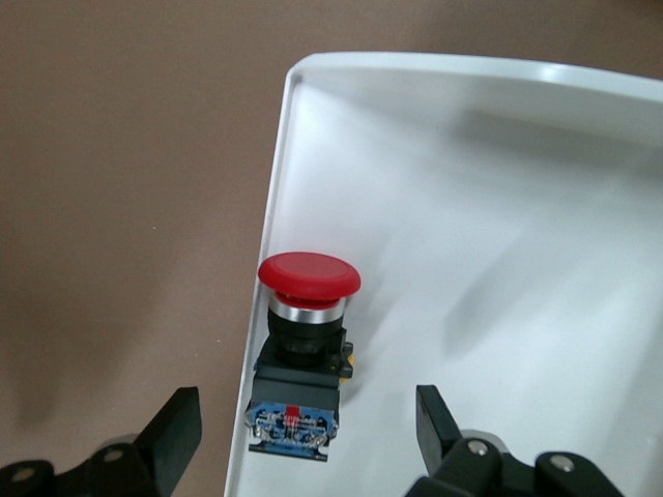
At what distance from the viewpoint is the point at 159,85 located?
11.67 inches

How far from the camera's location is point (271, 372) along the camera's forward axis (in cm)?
14.9

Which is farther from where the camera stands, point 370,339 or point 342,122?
point 370,339

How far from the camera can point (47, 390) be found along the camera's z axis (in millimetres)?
369

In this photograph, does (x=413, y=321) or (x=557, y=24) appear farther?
(x=557, y=24)

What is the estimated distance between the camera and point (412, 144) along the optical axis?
0.154 m

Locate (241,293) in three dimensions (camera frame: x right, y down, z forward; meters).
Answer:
(-0.077, 0.036, 0.334)

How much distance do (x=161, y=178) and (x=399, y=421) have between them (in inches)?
9.82

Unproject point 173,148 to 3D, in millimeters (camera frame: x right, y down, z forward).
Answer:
(-124, -78, 308)

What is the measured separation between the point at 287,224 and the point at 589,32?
0.867 feet

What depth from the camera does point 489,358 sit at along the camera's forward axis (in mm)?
188

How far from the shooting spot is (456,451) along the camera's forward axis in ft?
0.345

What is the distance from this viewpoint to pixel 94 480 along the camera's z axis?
96 millimetres

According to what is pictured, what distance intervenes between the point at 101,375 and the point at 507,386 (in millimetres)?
343

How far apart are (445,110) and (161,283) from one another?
0.277 meters

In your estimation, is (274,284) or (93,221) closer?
(274,284)

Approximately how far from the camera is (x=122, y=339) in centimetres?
35.0

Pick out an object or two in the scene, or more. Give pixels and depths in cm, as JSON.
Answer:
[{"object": "drawer floor", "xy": [497, 207], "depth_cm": 16.6}, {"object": "button", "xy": [306, 311], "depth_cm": 14.0}]
